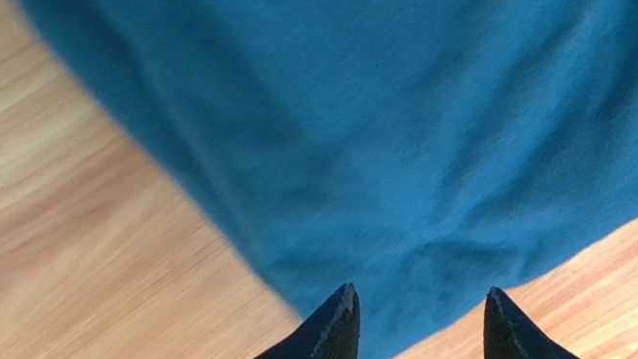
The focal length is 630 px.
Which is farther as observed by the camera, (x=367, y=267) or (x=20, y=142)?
(x=367, y=267)

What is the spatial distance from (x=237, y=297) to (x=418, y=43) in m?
0.095

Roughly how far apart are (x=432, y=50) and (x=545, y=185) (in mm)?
55

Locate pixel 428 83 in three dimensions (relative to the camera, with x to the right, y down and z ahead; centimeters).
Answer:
(2.9, -2.5, 16.5)

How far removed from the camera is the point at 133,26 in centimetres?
15.1

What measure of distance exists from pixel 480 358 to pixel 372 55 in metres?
0.135

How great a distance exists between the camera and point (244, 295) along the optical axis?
0.198 metres

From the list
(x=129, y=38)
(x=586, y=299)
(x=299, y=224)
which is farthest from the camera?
(x=586, y=299)

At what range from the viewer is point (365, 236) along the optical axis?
185 millimetres

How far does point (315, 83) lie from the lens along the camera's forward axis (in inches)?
6.37

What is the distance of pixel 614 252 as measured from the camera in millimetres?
221

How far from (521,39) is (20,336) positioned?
16.2 cm

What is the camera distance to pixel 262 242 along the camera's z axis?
0.179m

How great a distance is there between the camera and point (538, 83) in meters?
0.168

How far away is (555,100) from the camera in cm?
17.2

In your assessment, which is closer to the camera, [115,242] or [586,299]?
[115,242]

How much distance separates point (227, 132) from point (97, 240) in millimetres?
49

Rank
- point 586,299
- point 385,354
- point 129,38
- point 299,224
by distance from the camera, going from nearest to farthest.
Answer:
point 129,38
point 299,224
point 385,354
point 586,299

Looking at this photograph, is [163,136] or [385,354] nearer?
[163,136]

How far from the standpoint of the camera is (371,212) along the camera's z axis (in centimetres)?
17.9

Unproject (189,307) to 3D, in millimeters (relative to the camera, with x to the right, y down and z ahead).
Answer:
(-38, 39, 196)

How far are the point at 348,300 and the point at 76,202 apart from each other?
0.081m

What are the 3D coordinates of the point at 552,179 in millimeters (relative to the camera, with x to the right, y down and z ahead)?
(70, 0, 180)
